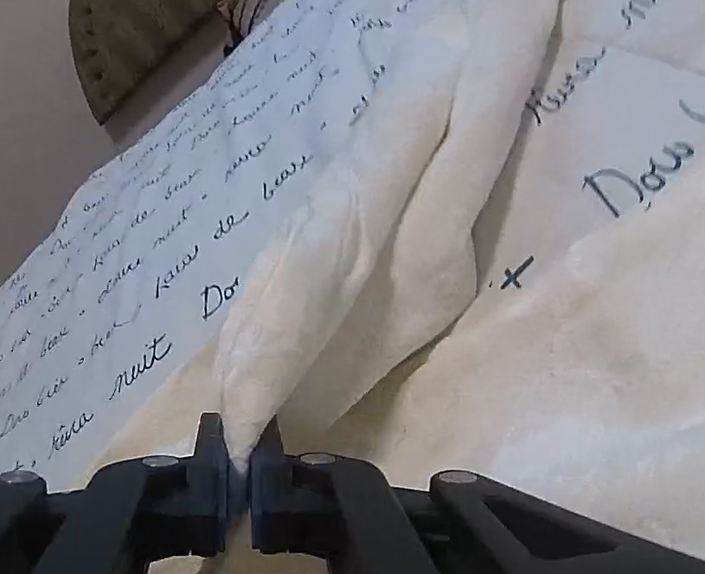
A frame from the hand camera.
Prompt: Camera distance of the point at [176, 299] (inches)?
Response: 12.6 in

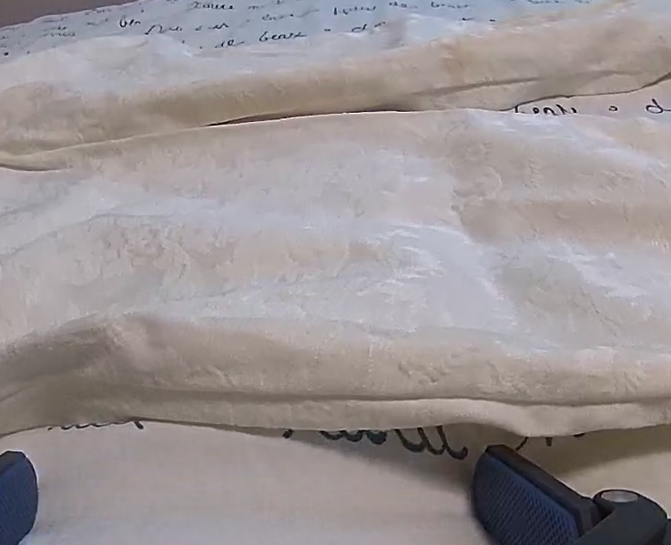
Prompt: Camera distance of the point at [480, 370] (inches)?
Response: 4.6 in

